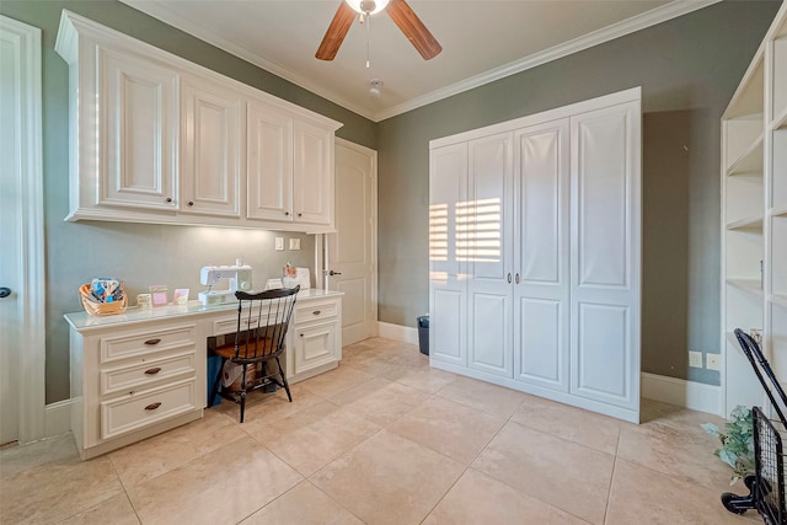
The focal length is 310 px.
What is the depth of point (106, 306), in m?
2.000
